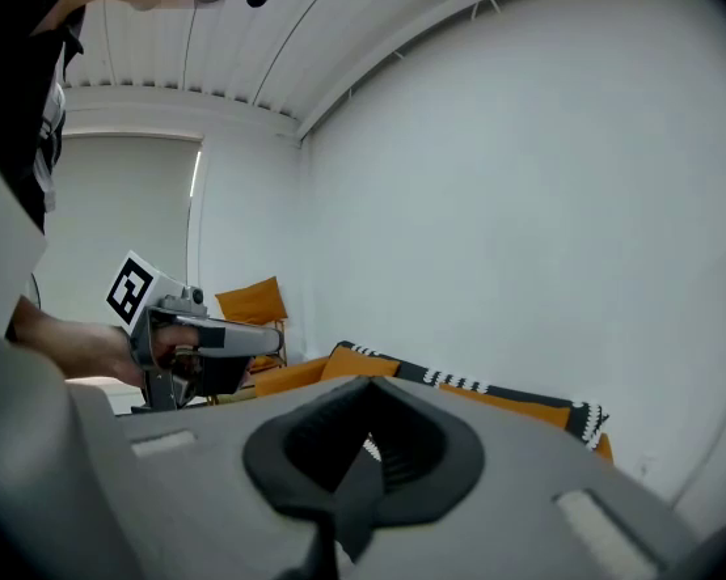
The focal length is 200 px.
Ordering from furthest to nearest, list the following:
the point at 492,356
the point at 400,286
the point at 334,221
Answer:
1. the point at 334,221
2. the point at 400,286
3. the point at 492,356

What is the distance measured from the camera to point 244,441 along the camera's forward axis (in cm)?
4.7

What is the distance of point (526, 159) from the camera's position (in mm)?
549

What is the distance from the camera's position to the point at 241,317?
150.8 centimetres

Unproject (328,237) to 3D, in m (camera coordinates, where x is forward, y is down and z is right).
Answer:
(1.592, -0.432, -0.290)

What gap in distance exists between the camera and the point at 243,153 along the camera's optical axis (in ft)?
4.95

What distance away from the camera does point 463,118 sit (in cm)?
70.4

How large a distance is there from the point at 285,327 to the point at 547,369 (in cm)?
190.1

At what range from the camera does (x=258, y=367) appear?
4.534 ft

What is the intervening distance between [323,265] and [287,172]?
111.7 cm

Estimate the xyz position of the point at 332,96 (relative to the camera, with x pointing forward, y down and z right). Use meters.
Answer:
(1.311, -1.731, -0.297)

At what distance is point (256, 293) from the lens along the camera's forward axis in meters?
1.59

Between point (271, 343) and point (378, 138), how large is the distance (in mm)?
1438

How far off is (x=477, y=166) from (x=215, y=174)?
201.0 cm

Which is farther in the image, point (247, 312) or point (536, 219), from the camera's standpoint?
point (247, 312)

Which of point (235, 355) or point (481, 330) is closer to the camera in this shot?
point (235, 355)

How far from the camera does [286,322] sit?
1.82m

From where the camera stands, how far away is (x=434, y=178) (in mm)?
871

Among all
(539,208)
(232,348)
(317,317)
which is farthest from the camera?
(317,317)

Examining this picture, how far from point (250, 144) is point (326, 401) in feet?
7.76

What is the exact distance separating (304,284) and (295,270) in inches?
6.70

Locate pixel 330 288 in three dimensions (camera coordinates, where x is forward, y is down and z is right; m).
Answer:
(1.590, -0.009, -0.260)

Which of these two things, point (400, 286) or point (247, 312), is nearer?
point (400, 286)
